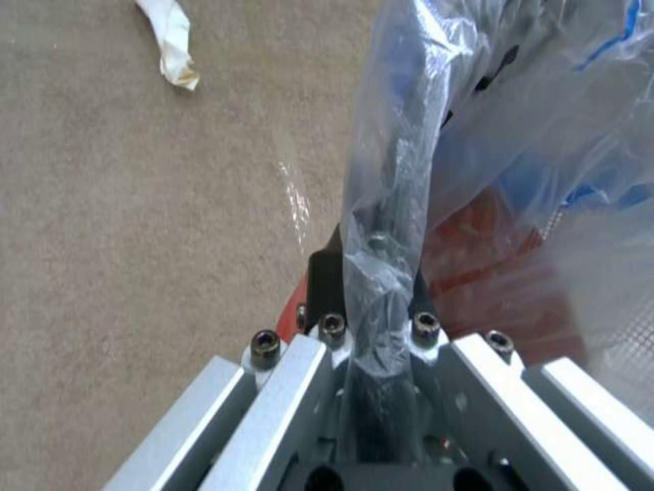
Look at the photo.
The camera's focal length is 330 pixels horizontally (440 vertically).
Query: With the point at <464, 362> as zero, what's the depth of the trash bin at pixel <491, 274>? Give it in centimetres. Number only.
Result: 12.2
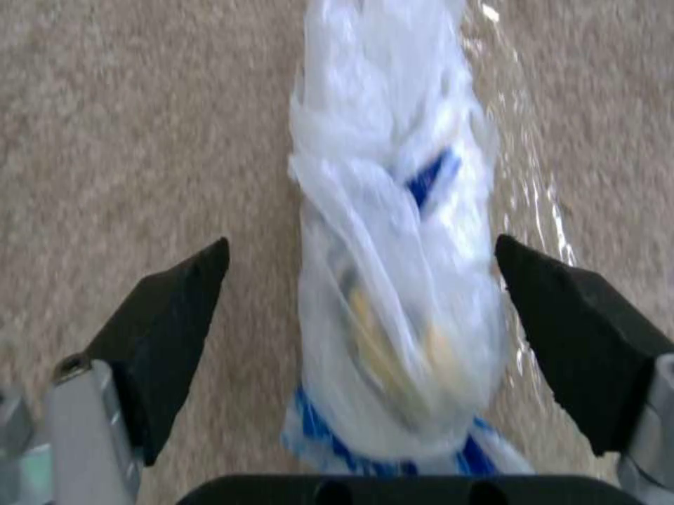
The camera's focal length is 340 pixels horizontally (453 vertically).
Query: With the point at <43, 30> as zero, what's the depth of the point at <543, 44>? Give it in centimetres. Number only.
Result: 2.1
